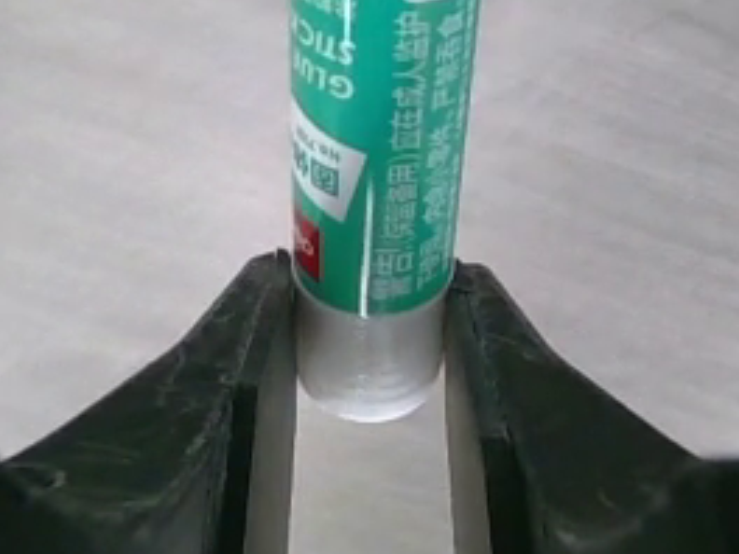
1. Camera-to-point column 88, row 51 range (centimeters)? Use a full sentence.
The image puts point column 88, row 51 at a depth of 18.9 cm.
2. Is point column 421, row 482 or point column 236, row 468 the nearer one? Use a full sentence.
The nearer to the camera, of point column 421, row 482 and point column 236, row 468, is point column 236, row 468.
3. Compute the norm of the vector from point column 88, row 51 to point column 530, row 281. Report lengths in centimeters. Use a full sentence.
Measured in 3D, the distance from point column 88, row 51 to point column 530, row 281 is 9.6 cm.
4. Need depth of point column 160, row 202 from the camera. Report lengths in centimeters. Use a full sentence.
As far as I can tell, point column 160, row 202 is 21.0 cm from the camera.
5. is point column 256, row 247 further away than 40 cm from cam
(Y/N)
N
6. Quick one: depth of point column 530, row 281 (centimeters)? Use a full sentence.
Point column 530, row 281 lies at roughly 22.2 cm from the camera.
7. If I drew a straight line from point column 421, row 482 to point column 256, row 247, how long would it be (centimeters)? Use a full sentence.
The straight-line distance between point column 421, row 482 and point column 256, row 247 is 7.6 cm.
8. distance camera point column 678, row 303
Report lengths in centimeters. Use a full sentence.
The distance from the camera to point column 678, row 303 is 22.6 cm.
